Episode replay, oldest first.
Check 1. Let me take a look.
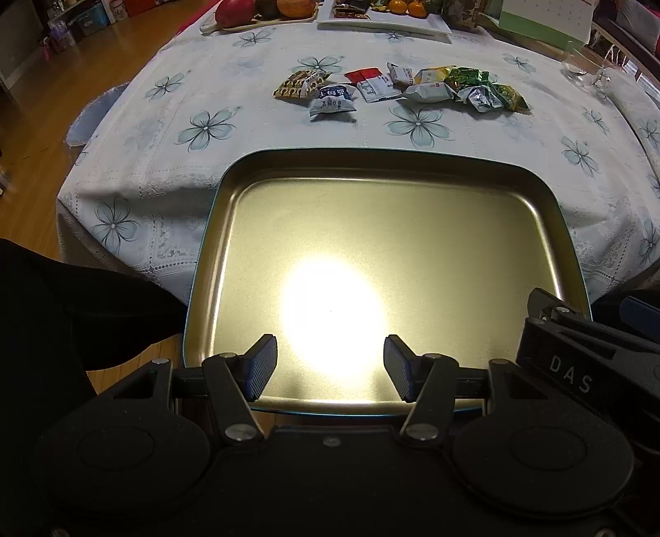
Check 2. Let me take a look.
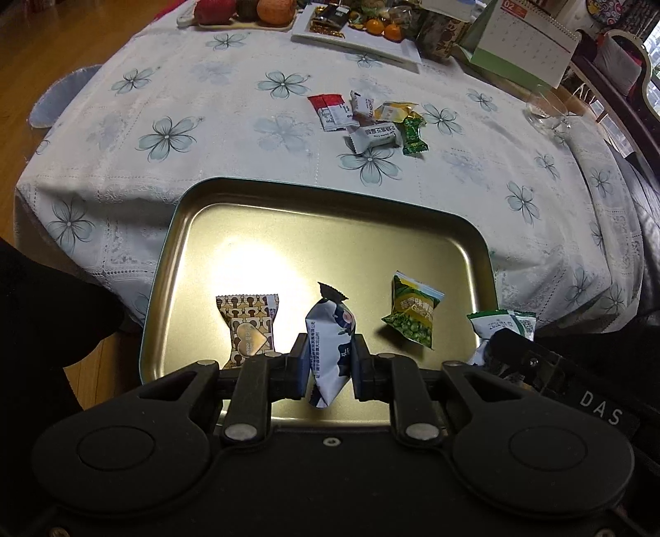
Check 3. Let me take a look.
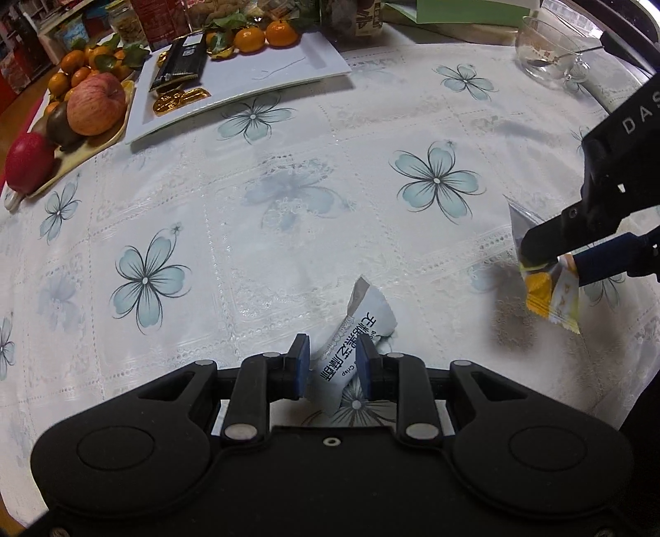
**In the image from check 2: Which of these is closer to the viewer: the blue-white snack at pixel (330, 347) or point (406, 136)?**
blue-white snack at pixel (330, 347)

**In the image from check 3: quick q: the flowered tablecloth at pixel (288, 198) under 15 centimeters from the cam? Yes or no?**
no

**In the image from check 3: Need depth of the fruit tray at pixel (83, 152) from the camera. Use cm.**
26.6

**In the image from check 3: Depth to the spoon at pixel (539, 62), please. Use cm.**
30.1

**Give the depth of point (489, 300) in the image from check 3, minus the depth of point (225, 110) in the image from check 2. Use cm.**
-14.1

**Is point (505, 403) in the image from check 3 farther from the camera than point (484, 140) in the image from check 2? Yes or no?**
no

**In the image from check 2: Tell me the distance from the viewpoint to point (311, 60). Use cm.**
42.2

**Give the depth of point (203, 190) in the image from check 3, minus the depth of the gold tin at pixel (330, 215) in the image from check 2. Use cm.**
-6.5

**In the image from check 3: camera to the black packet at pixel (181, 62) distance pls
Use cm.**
28.2

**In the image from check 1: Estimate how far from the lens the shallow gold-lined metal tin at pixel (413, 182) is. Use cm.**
27.0

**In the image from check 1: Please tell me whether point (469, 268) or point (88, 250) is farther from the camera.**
point (88, 250)

